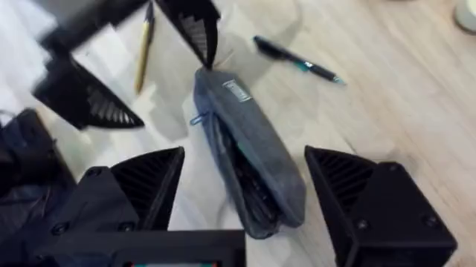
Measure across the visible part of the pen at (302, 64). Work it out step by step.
Physical span ~ 13.8 cm
Edges: (254, 41), (342, 84)
Span in the image = sqrt((342 - 254)**2 + (84 - 41)**2) = 98 px
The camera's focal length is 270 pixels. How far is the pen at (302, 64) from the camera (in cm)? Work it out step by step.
Distance = focal length * physical span / span in the image = 270 * 13.8 / 98 = 38.0 cm
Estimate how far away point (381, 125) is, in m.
0.36
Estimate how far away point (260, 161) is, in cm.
30.1
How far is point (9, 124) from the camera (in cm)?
46.2
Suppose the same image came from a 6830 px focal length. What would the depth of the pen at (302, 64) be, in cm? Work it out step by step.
Distance = focal length * physical span / span in the image = 6830 * 13.8 / 98 = 961.8 cm
